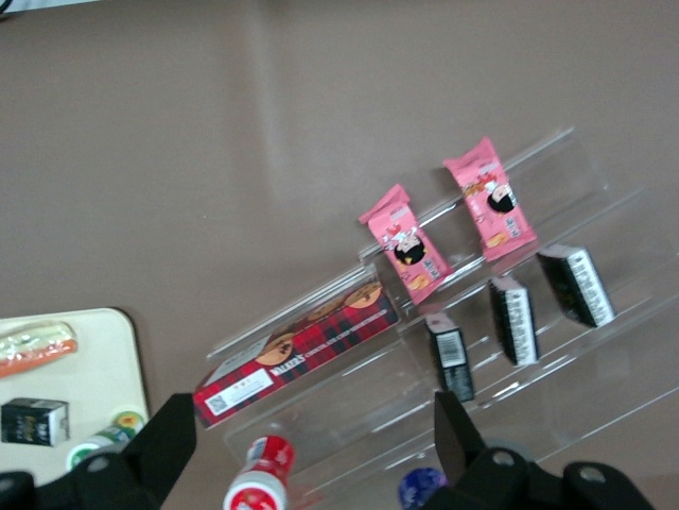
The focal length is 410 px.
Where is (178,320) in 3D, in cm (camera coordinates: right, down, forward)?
(-21.8, 8.5, 53.7)

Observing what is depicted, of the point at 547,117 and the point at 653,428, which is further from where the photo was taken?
the point at 653,428

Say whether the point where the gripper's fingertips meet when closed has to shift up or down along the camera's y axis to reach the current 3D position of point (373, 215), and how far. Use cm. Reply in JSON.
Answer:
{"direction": "up", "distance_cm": 9.7}

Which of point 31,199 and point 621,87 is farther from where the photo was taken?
point 31,199

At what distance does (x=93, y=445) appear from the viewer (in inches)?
18.56

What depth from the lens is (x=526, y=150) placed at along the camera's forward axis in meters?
0.492

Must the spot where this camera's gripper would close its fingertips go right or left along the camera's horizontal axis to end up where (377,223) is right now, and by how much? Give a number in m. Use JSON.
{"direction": "right", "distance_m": 0.045}

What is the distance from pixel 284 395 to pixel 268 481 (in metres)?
0.155

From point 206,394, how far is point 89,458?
35.6 cm

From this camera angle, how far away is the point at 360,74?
493 mm

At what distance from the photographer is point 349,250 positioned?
1.689ft

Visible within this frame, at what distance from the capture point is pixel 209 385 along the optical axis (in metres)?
0.431

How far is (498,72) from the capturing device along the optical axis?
19.06 inches

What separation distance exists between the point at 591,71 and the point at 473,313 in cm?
32.0

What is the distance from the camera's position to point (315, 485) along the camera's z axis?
54.1 centimetres

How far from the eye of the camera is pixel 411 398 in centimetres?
52.1

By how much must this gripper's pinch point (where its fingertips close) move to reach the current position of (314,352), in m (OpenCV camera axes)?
(-0.020, 0.045, 0.261)

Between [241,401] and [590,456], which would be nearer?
[241,401]

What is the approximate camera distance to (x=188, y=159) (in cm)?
51.4

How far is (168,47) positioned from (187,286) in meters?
0.299

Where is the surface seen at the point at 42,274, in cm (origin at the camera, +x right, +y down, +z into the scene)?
(-40.2, 2.5, 54.0)

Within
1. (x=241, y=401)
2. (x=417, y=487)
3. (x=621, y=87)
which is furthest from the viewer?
(x=621, y=87)

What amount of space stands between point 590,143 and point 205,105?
0.472 m

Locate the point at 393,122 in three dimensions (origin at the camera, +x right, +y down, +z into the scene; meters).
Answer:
(0.059, -0.162, 0.497)

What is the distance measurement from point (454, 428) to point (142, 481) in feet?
0.273

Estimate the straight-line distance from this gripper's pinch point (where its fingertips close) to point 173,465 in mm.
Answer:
54

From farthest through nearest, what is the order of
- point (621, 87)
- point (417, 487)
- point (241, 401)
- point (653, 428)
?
1. point (653, 428)
2. point (621, 87)
3. point (241, 401)
4. point (417, 487)
